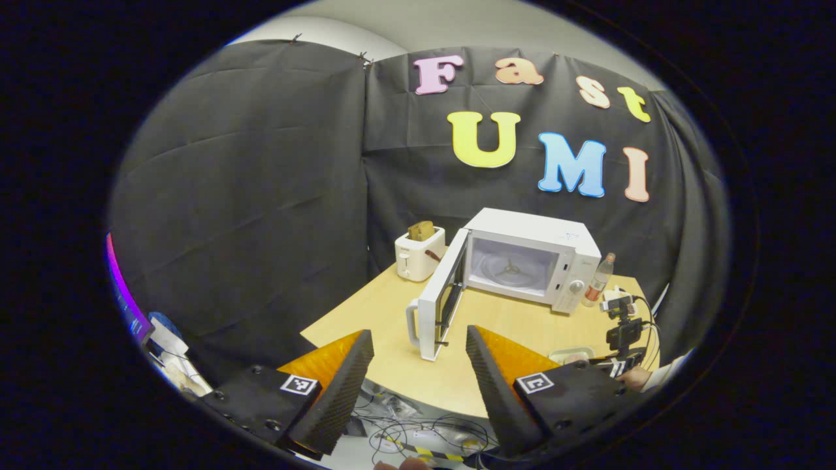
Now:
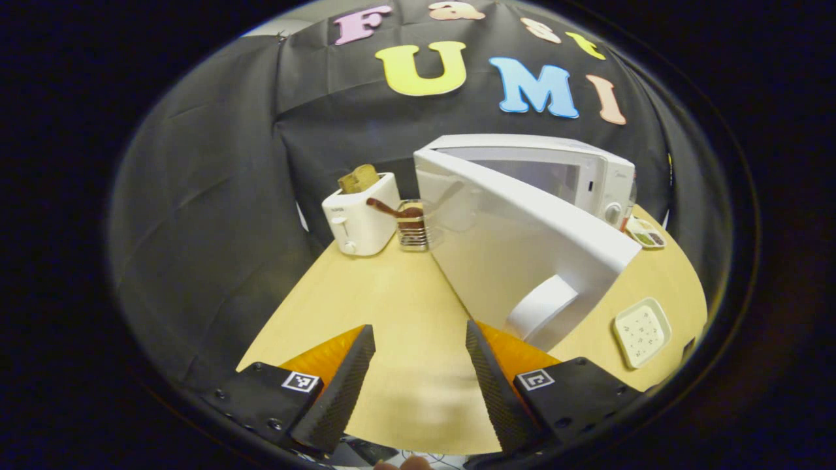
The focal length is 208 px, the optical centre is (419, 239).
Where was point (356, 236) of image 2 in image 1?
[411, 267]
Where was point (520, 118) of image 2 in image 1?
[552, 196]
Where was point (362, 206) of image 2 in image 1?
[421, 252]
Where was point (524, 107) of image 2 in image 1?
[557, 186]
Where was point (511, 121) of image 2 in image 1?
[544, 198]
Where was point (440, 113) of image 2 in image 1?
[490, 184]
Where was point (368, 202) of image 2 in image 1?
[426, 252]
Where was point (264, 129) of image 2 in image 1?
[354, 162]
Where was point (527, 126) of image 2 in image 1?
[556, 204]
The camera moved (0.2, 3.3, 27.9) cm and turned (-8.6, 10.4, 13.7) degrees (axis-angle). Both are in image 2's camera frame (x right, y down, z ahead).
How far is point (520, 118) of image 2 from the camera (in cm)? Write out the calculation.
Match in image 1: (552, 196)
Lens distortion: too large to triangulate
Depth by eye ~ 59.8 cm
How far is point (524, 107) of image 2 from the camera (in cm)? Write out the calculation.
Match in image 1: (557, 186)
Lens distortion: too large to triangulate
Depth by eye ~ 56.4 cm
